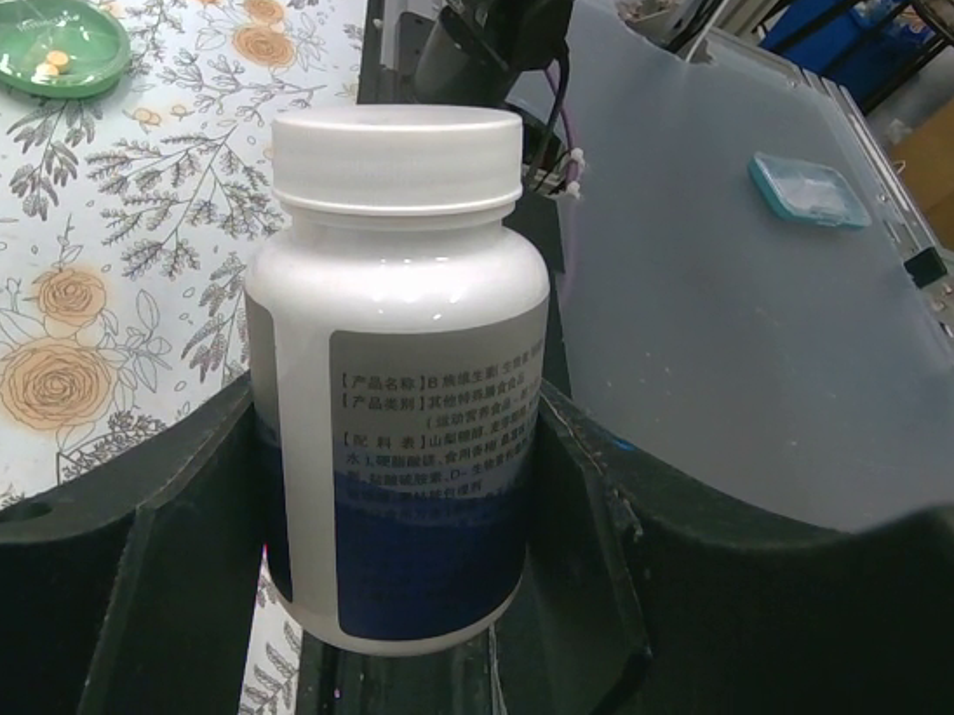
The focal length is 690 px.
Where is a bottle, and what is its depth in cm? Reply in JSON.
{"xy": [396, 301], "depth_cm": 9.3}
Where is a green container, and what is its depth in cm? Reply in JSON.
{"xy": [47, 44], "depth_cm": 34.6}
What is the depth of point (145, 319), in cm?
29.3
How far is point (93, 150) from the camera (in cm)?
33.3
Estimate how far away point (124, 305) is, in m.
0.29
